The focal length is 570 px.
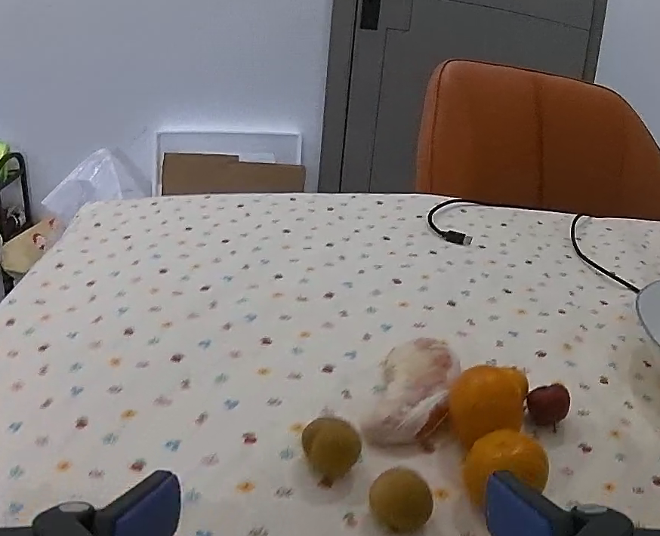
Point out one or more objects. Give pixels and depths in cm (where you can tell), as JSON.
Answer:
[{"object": "black cable", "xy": [454, 237]}, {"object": "small red fruit", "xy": [550, 405], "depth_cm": 28.2}, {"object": "table", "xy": [161, 310], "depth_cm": 37.0}]

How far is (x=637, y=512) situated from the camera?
0.228 m

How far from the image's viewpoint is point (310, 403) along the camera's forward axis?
29.4cm

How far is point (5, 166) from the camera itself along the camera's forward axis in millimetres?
1599

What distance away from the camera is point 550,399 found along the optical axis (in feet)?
0.928

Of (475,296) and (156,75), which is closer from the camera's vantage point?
(475,296)

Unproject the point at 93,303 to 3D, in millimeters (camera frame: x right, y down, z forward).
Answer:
(-167, 21, 373)

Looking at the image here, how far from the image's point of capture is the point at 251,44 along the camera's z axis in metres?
1.630

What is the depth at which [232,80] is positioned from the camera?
5.491 ft

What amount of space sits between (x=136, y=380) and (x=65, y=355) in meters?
0.056

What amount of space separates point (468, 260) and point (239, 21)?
1.405 m

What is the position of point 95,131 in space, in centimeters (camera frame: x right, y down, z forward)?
(-75.6, -46.2, 168.7)

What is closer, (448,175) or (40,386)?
(40,386)

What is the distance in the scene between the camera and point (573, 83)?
79.2 centimetres

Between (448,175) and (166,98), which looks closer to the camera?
(448,175)

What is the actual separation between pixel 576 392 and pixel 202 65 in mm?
1599

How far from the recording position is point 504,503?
4.73 inches

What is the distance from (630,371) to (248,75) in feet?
5.108
